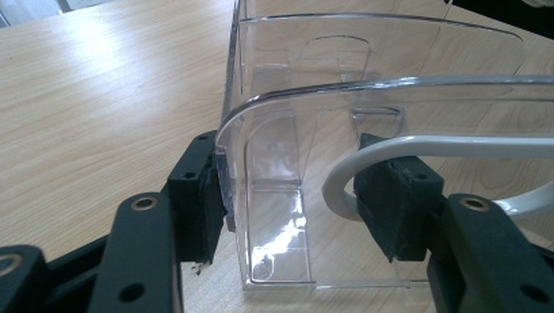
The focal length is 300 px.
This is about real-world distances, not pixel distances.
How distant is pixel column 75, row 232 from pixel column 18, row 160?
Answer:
0.091m
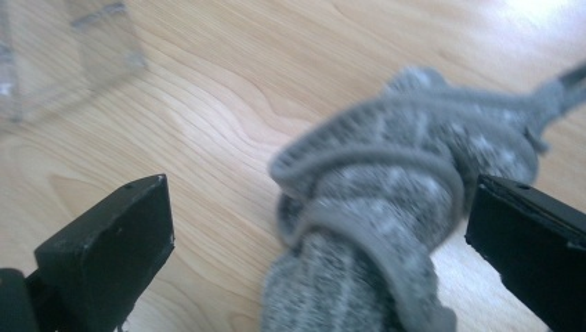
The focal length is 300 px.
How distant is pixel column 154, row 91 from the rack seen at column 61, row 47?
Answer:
0.103m
